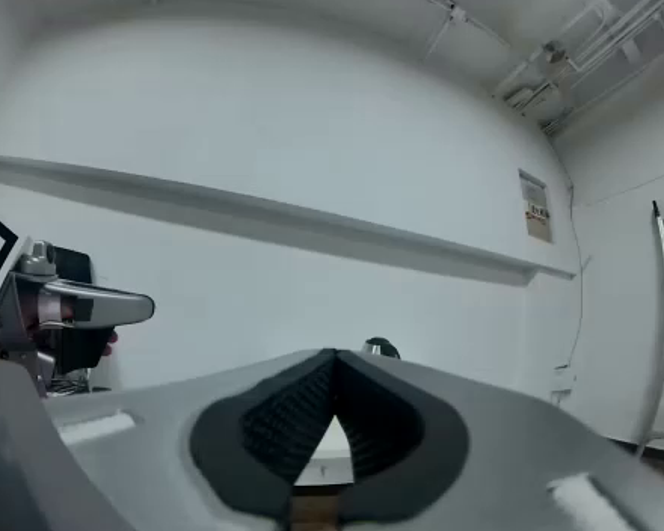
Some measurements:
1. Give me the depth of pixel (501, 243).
112.6 centimeters.
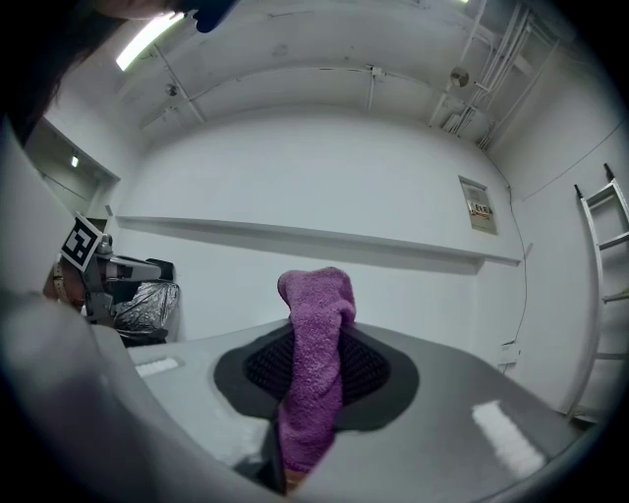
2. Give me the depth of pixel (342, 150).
100.8 centimeters.
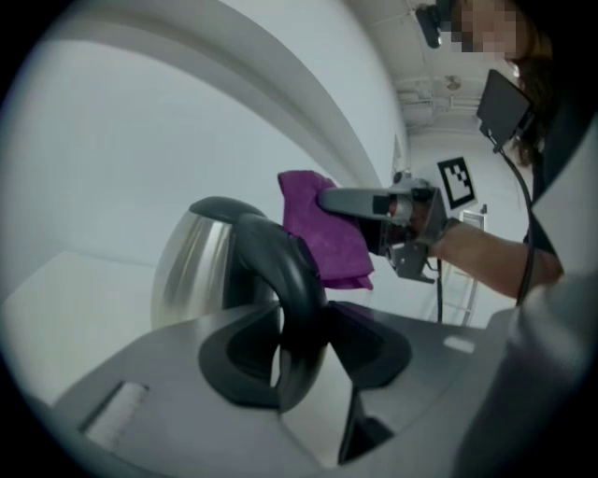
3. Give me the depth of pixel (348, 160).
73.9 centimeters.
